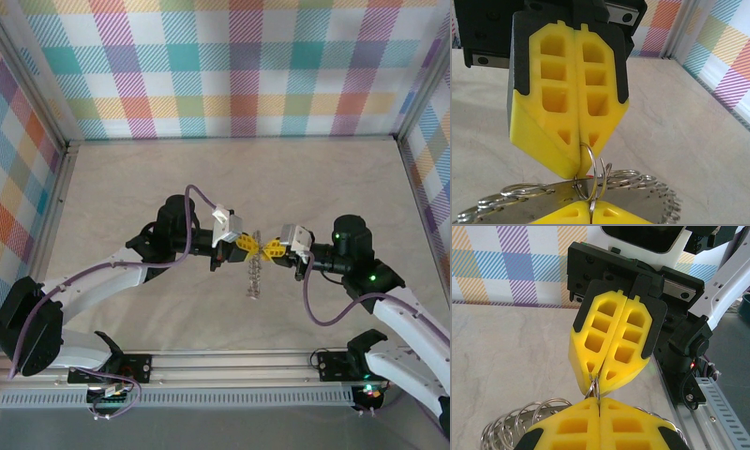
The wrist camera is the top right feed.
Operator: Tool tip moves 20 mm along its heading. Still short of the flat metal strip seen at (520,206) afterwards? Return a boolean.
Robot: False
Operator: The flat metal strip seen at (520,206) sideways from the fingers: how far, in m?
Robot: 0.032 m left
